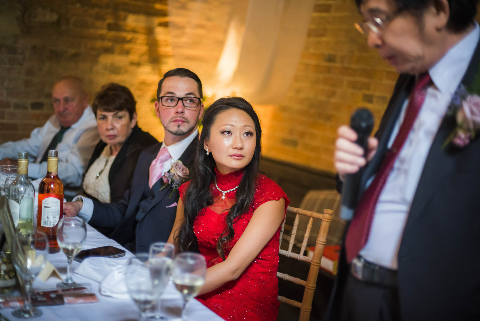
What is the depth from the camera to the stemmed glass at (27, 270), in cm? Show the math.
Opposite edges: (29, 233), (29, 318)
Actual size parallel to the image plane ≈ 21.4 cm
Apparent size = 318 − 233 = 85 px
Focal length ≈ 420 px
Depth = focal length × actual size ÷ apparent size = 420 × 21.4 ÷ 85 = 105.7 cm
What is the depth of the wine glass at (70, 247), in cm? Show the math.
Opposite edges: (71, 217), (71, 287)
Actual size parallel to the image plane ≈ 20.3 cm
Apparent size = 287 − 217 = 70 px
Depth = focal length × actual size ÷ apparent size = 420 × 20.3 ÷ 70 = 121.8 cm
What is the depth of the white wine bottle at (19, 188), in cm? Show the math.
Opposite edges: (21, 151), (21, 232)
Actual size parallel to the image plane ≈ 30.7 cm
Apparent size = 232 − 151 = 81 px
Depth = focal length × actual size ÷ apparent size = 420 × 30.7 ÷ 81 = 159.2 cm
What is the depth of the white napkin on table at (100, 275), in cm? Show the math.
Opposite edges: (74, 271), (125, 271)
Actual size parallel to the image plane ≈ 15.9 cm
Apparent size = 125 − 74 = 51 px
Depth = focal length × actual size ÷ apparent size = 420 × 15.9 ÷ 51 = 130.9 cm
